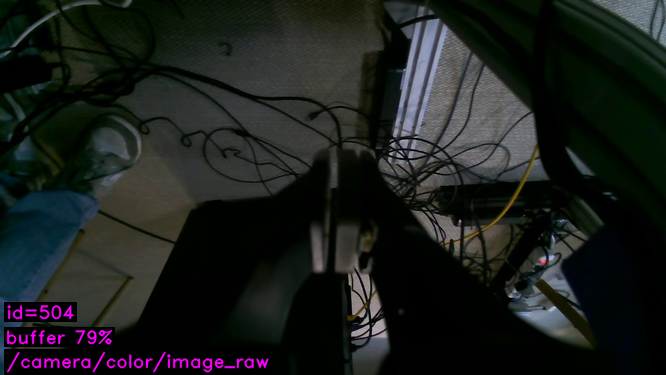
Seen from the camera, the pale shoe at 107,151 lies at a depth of 0.668 meters.
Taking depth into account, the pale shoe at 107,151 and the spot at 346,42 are 0.611 meters apart.
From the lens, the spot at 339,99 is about 0.652 meters away.
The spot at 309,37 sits 0.569 meters from the camera.
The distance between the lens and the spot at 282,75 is 0.624 meters.
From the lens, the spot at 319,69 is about 0.611 meters away.
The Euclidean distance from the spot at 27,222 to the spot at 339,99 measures 0.664 meters.
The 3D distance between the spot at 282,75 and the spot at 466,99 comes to 0.424 meters.
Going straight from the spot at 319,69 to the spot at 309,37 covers 0.066 meters.
